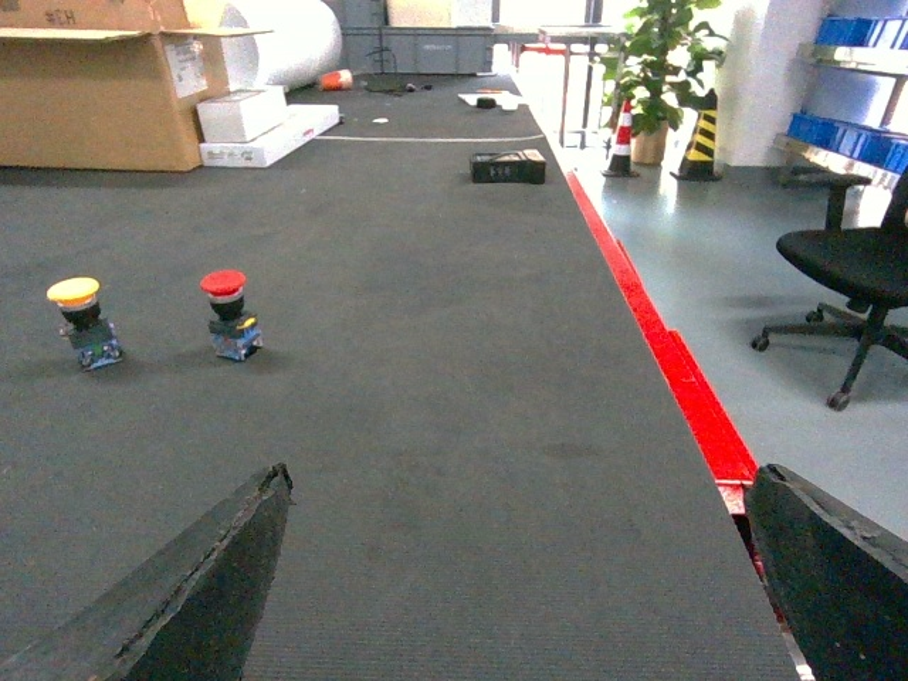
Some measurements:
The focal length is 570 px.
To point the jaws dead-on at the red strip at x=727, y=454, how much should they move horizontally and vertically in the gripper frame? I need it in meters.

right by 0.191m, then down by 0.218m

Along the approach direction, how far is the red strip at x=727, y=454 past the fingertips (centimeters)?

26.8cm

